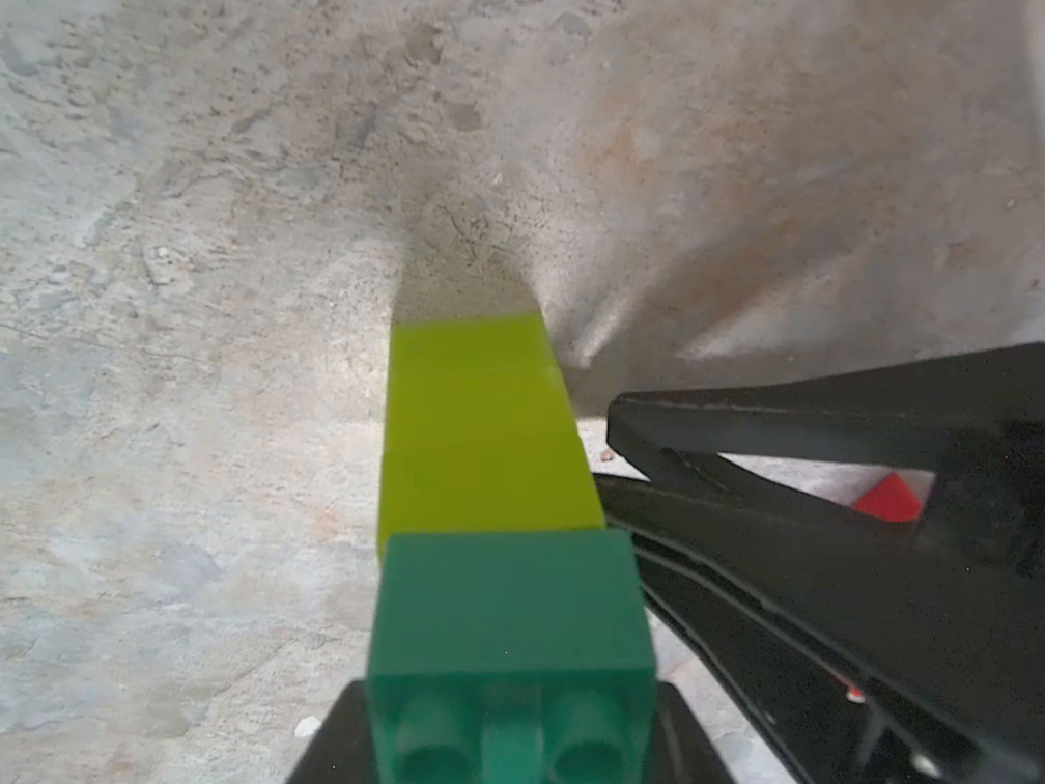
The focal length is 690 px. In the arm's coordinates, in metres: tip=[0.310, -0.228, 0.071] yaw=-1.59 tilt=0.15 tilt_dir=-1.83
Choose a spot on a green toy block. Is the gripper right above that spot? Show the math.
Green toy block: at (508, 663)
Going straight down, the gripper lands at: (520, 707)
Offset right in the image: about -0.004 m
Offset up in the image: about 0.029 m
Image right, in the arm's axes = (cos(yaw), sin(yaw)) = (cos(-1.59), sin(-1.59)) = (-0.019, -1.000)
Image up, in the arm's axes = (-sin(yaw), cos(yaw)) = (1.000, -0.019)
Move = offset right * image right + offset up * image up = -0.004 * (-0.019, -1.000) + 0.029 * (1.000, -0.019) = (0.029, 0.003) m
Goal = tip + move = (0.310, -0.228) + (0.029, 0.003) = (0.339, -0.225) m
Distance to move = sqrt(0.029^2 + 0.003^2) = 0.029 m
Lined up (within 0.02 m)? 0.029 >= 0.02, so no
